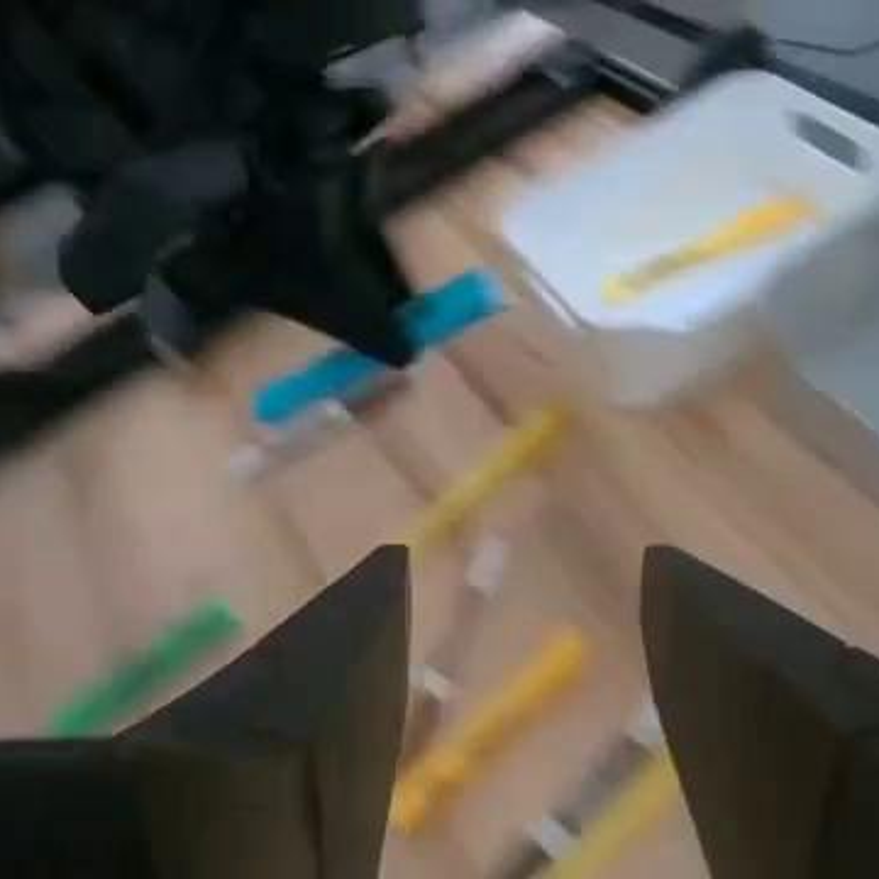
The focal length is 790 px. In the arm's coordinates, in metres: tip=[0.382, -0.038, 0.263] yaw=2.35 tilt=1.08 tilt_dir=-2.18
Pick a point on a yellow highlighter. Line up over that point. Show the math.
Yellow highlighter: pixel (521, 450)
Where the gripper would land: below the picture
Error right in the picture: about -0.059 m
Error up in the picture: about 0.237 m
Picture right, in the arm's axes = (cos(yaw), sin(yaw)) = (cos(2.35), sin(2.35)) = (-0.703, 0.711)
Picture up, in the arm's axes = (-sin(yaw), cos(yaw)) = (-0.711, -0.703)
Move = error right * picture right + error up * picture up = -0.059 * (-0.703, 0.711) + 0.237 * (-0.711, -0.703) = (-0.127, -0.209) m
Target = tip + move = (0.382, -0.038) + (-0.127, -0.209) = (0.255, -0.247) m
Length of the move = sqrt((-0.127)^2 + (-0.209)^2) = 0.245 m
Lined up to begin with (within 0.02 m)? 0.245 >= 0.02, so no
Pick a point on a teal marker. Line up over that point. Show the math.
Teal marker: pixel (103, 706)
Where the gripper would land: below the picture
Error right in the picture: about -0.311 m
Error up in the picture: about 0.115 m
Picture right, in the arm's axes = (cos(yaw), sin(yaw)) = (cos(2.35), sin(2.35)) = (-0.703, 0.711)
Picture up, in the arm's axes = (-sin(yaw), cos(yaw)) = (-0.711, -0.703)
Move = error right * picture right + error up * picture up = -0.311 * (-0.703, 0.711) + 0.115 * (-0.711, -0.703) = (0.137, -0.302) m
Target = tip + move = (0.382, -0.038) + (0.137, -0.302) = (0.519, -0.340) m
Length of the move = sqrt(0.137^2 + (-0.302)^2) = 0.332 m
Lined up to begin with (within 0.02 m)? 0.332 >= 0.02, so no
